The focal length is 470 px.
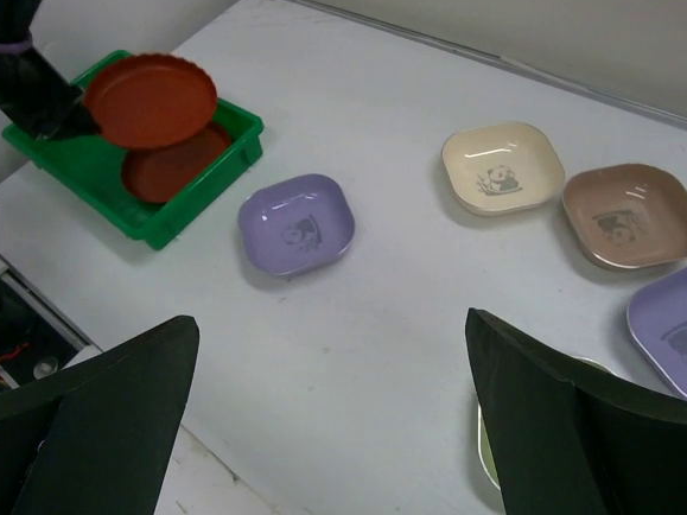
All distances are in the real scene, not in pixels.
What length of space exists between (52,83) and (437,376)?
0.52m

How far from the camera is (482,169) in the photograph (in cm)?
64.8

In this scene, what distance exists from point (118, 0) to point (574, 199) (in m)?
0.83

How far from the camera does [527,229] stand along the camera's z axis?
23.16 inches

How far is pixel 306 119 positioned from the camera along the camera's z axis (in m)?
0.75

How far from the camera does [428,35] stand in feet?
2.74

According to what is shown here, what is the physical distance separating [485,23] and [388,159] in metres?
0.30

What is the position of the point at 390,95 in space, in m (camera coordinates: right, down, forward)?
(0.076, -0.260, 0.754)

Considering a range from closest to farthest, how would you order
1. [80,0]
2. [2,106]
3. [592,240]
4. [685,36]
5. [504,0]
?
[2,106] < [592,240] < [685,36] < [504,0] < [80,0]

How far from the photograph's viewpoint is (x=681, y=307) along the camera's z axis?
0.50 meters

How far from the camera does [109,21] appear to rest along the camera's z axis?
2.743 feet

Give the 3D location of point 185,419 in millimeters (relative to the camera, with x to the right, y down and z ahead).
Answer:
(-175, 179, 516)

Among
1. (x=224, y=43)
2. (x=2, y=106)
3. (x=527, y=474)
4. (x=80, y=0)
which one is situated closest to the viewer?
(x=527, y=474)

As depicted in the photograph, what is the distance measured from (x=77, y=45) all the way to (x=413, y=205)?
0.65 metres

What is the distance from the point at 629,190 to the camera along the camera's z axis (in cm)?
58.6

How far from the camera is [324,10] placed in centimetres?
91.3

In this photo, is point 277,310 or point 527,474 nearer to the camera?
point 527,474

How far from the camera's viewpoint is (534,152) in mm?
644

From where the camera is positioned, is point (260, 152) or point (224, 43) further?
point (224, 43)

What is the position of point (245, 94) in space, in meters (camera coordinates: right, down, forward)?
(-0.168, -0.279, 0.803)

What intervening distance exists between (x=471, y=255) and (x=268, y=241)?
262 millimetres

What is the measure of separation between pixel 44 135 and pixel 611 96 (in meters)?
0.77

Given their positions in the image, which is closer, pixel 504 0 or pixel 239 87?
pixel 504 0
